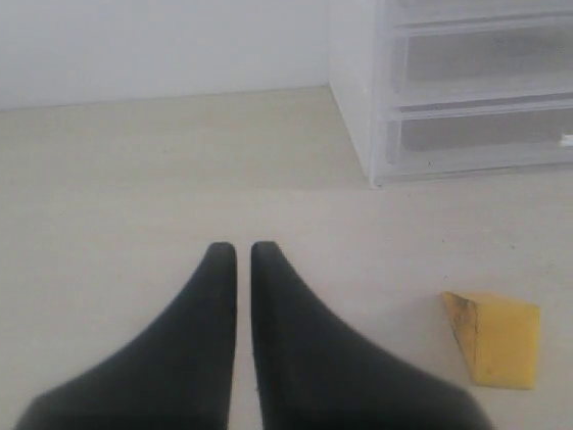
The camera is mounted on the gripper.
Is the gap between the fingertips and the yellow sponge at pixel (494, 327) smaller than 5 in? nope
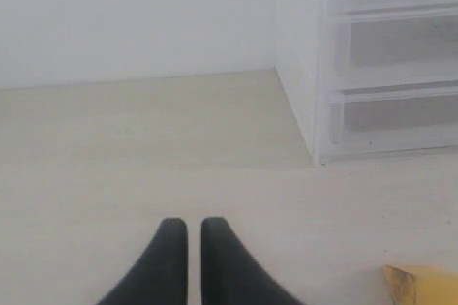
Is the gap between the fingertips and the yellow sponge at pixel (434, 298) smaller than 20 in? yep
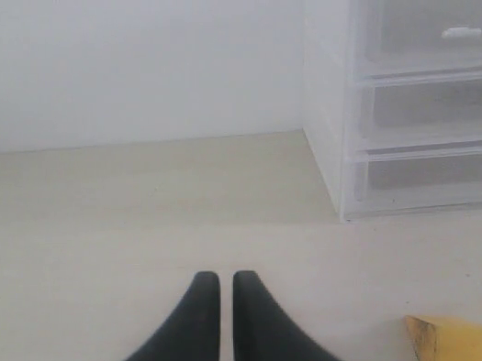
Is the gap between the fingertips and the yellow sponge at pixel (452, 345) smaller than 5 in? nope
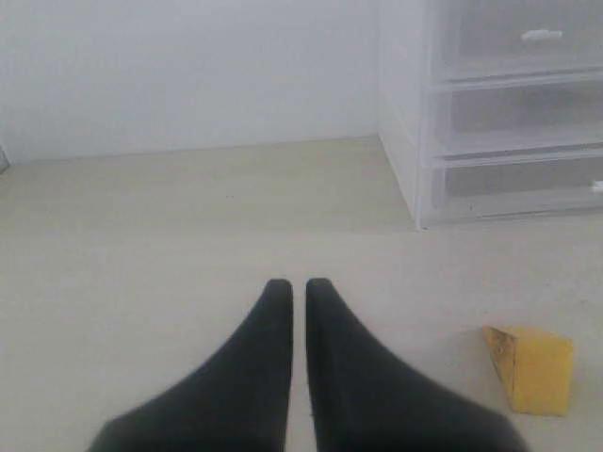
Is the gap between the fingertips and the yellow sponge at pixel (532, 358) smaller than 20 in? yep
